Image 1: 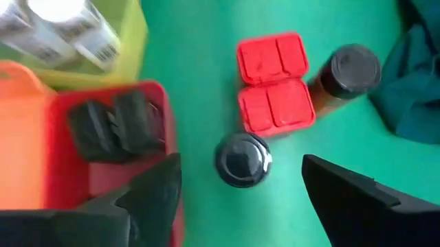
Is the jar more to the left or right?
Right
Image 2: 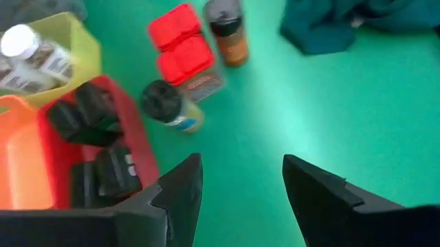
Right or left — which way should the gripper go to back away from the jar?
Right
